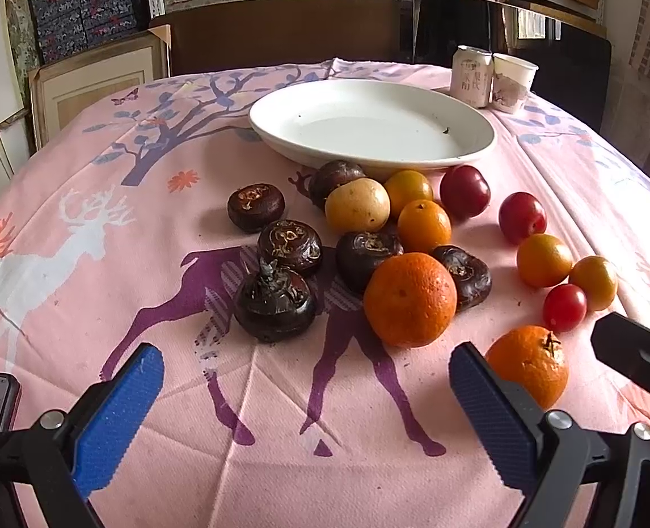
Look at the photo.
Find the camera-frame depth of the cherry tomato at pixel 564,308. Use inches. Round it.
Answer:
7 inches
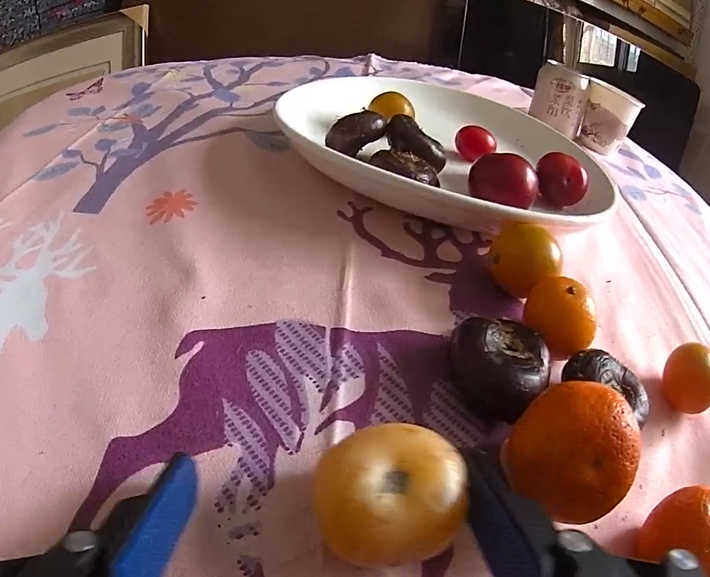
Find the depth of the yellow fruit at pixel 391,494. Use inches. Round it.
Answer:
4 inches
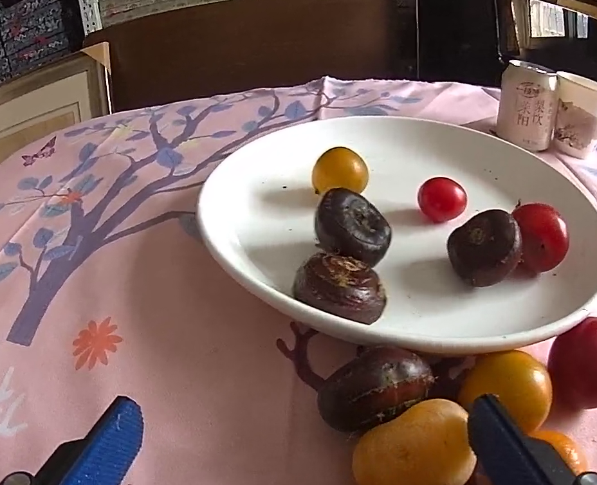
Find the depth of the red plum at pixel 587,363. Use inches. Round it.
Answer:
5 inches
